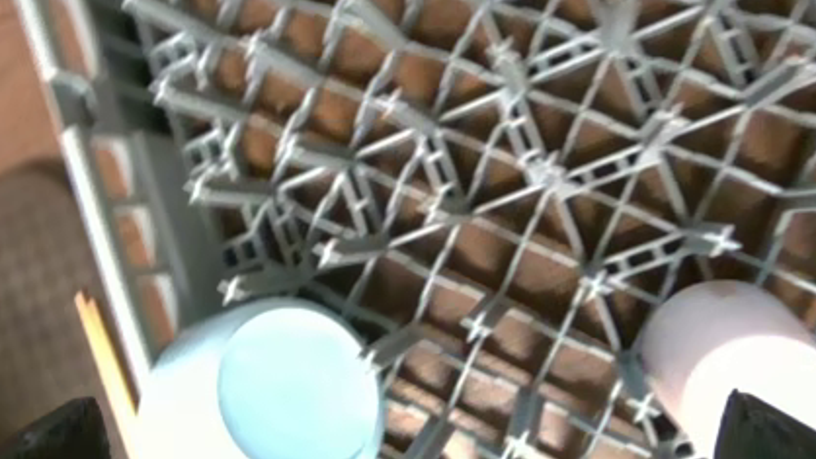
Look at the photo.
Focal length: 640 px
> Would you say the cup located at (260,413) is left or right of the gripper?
Left.
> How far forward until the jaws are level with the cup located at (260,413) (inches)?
5.7 inches.
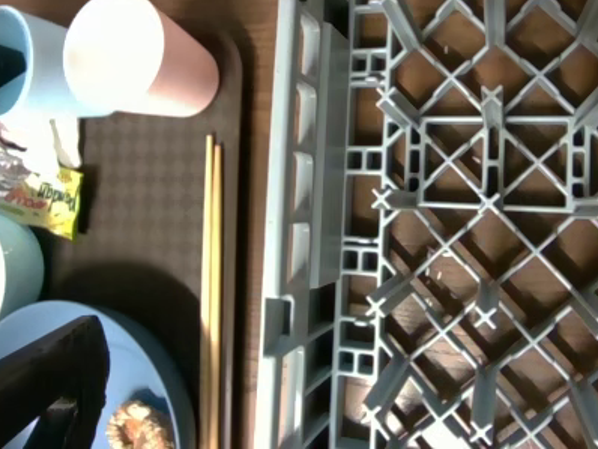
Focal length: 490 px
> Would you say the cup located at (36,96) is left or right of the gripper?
Left.
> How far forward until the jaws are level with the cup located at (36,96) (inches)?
9.6 inches.
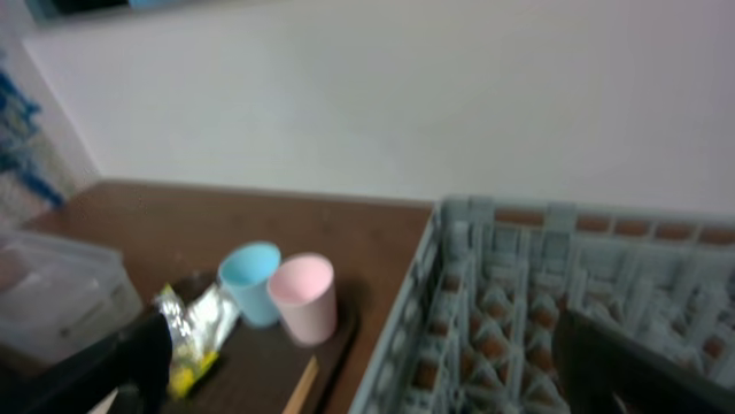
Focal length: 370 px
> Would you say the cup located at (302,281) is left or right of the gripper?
Left.
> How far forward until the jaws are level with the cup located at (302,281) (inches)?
11.8 inches.
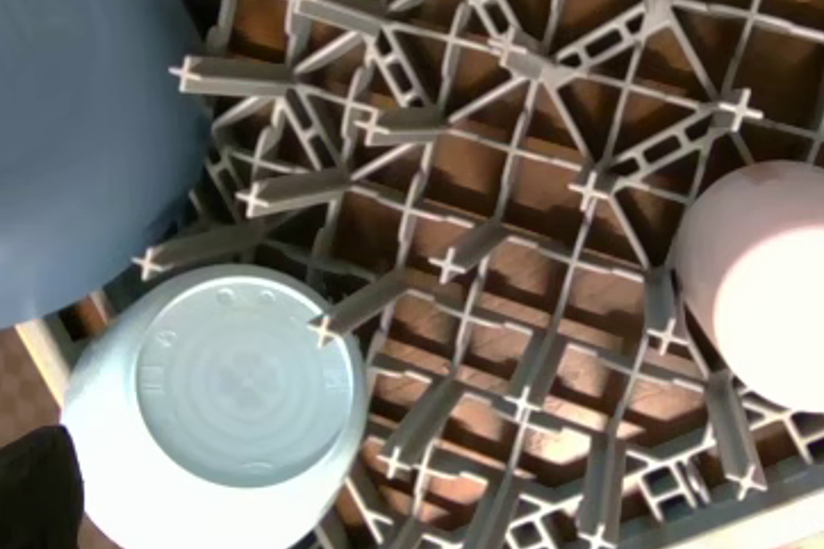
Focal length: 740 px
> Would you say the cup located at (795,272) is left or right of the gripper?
Right.
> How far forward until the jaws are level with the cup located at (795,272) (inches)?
4.4 inches.
